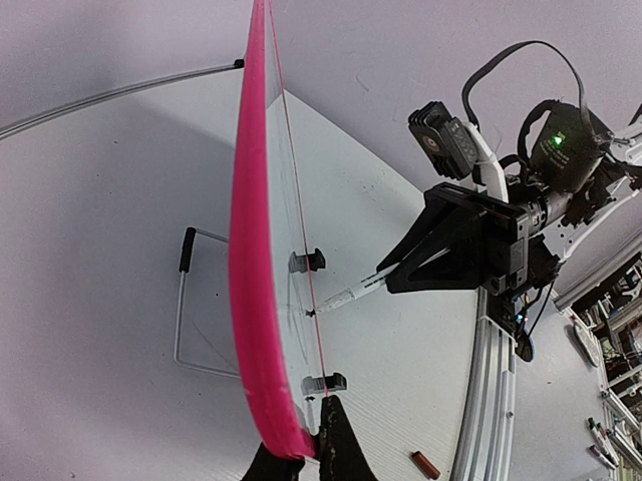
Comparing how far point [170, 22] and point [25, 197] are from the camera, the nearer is point [25, 197].
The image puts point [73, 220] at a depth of 0.309 meters.
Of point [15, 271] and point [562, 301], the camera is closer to point [15, 271].
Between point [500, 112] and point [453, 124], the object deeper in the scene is point [500, 112].
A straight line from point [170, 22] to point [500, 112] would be 0.679 meters long.
